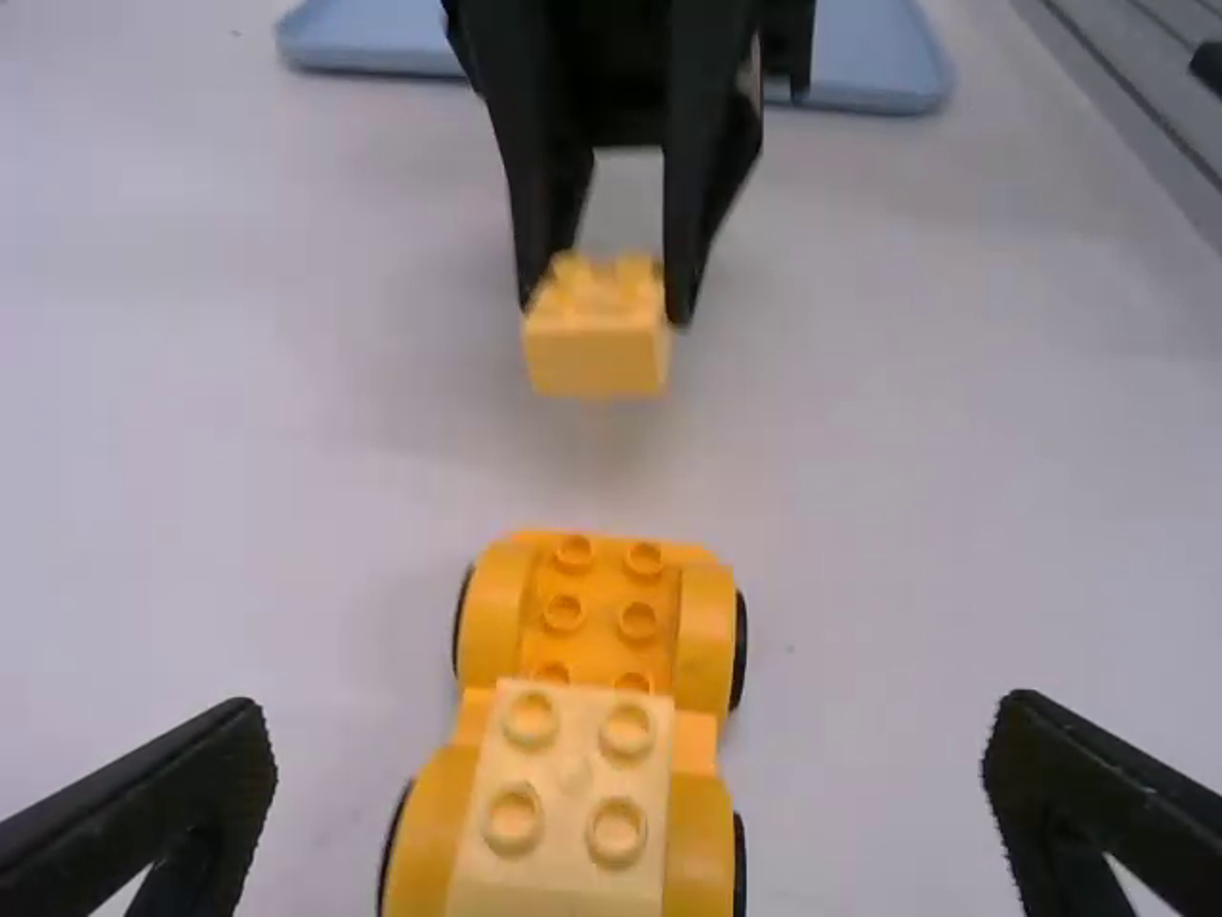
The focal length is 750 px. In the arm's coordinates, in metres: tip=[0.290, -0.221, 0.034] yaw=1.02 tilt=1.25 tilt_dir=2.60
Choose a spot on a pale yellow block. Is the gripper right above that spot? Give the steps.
Pale yellow block: at (569, 793)
Where the gripper would land: (636, 825)
Offset right in the picture: about -0.010 m
Offset up in the picture: about 0.005 m
Picture right, in the arm's axes = (cos(yaw), sin(yaw)) = (cos(1.02), sin(1.02)) = (0.523, 0.852)
Picture up, in the arm's axes = (-sin(yaw), cos(yaw)) = (-0.852, 0.523)
Move = offset right * picture right + offset up * picture up = -0.010 * (0.523, 0.852) + 0.005 * (-0.852, 0.523) = (-0.009, -0.006) m
Target = tip + move = (0.290, -0.221) + (-0.009, -0.006) = (0.281, -0.227) m
Distance to move = sqrt((-0.009)^2 + (-0.006)^2) = 0.011 m
Lined up (within 0.02 m)? 0.011 < 0.02, so yes
